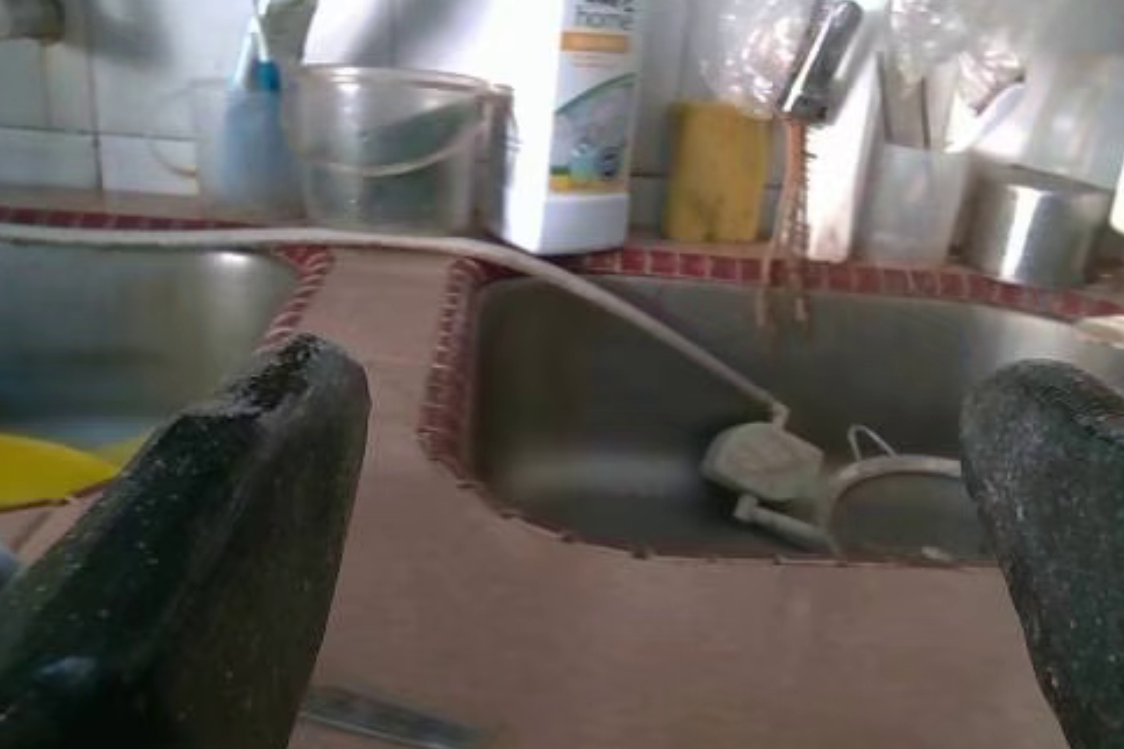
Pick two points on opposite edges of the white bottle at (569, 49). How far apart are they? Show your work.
Actual size: about 7.5 cm
Edges: (513, 43), (640, 58)
Size in pixels = sqrt((640 - 513)^2 + (58 - 43)^2) = 128 px
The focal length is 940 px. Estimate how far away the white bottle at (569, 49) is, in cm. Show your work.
Distance from the camera = focal length * actual size / size in pixels = 940 * 7.5 / 128 = 55.1 cm
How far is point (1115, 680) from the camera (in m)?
0.074
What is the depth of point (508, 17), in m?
0.541
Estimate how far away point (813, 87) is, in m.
0.556
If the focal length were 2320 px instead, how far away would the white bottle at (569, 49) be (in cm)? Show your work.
Distance from the camera = focal length * actual size / size in pixels = 2320 * 7.5 / 128 = 135.9 cm
